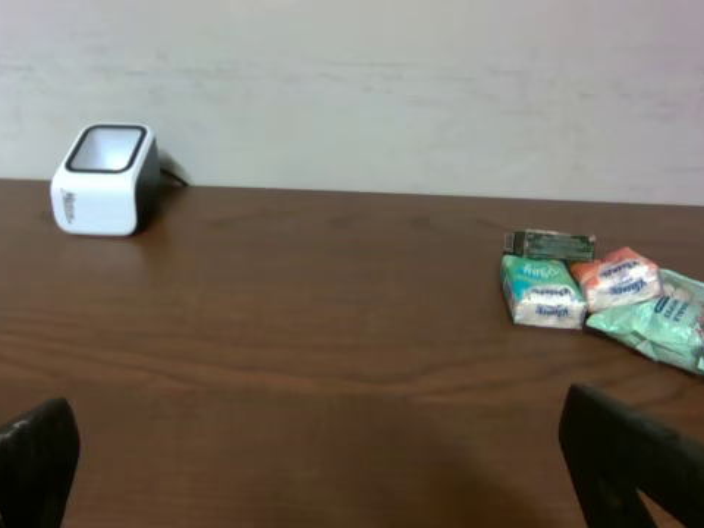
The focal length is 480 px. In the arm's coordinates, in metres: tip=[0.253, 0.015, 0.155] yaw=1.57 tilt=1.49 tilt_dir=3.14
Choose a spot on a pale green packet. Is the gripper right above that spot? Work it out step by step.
Pale green packet: at (662, 324)
Spot straight below the gripper: below the image
Error right in the image ≈ 0.261 m
Error up in the image ≈ 0.217 m
Image right, in the arm's axes = (cos(yaw), sin(yaw)) = (cos(1.57), sin(1.57)) = (0.001, 1.000)
Image up, in the arm's axes = (-sin(yaw), cos(yaw)) = (-1.000, 0.001)
Move = error right · image right + error up · image up = 0.261 · (0.001, 1.000) + 0.217 · (-1.000, 0.001) = (-0.217, 0.261) m
New position = tip + move = (0.253, 0.015) + (-0.217, 0.261) = (0.036, 0.276) m
Length of the move = √((-0.217)² + 0.261²) = 0.339 m
Lined up (within 0.02 m)? 0.339 ≥ 0.02, so no
